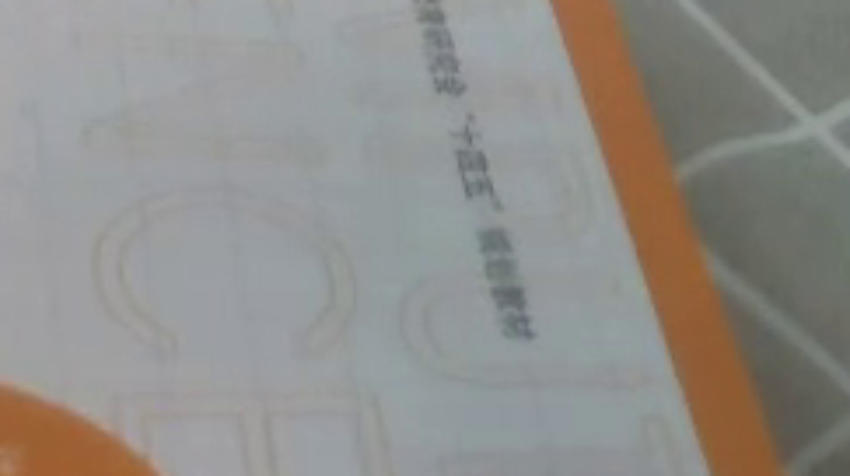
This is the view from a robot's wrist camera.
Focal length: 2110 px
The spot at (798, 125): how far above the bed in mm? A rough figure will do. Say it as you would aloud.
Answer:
zero millimetres
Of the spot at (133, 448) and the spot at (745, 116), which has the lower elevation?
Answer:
the spot at (745, 116)
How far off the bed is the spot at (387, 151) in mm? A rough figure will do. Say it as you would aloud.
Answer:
forty-two millimetres
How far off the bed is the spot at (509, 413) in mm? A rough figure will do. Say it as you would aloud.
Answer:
forty-two millimetres
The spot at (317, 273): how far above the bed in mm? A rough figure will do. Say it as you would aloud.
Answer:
forty-two millimetres
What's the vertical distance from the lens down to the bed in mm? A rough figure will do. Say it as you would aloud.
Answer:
one hundred ninety-three millimetres
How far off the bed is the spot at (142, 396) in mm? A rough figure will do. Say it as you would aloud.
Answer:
forty-two millimetres
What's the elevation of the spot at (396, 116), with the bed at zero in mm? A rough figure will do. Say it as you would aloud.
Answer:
forty-two millimetres
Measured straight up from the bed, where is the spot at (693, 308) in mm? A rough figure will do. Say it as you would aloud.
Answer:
forty-two millimetres
